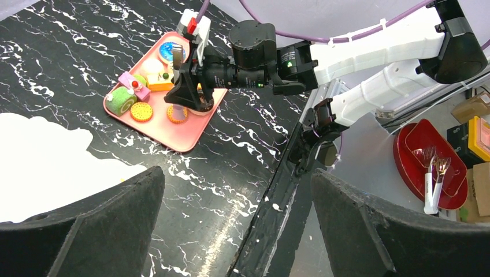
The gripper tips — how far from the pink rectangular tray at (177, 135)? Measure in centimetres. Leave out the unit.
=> 44.7
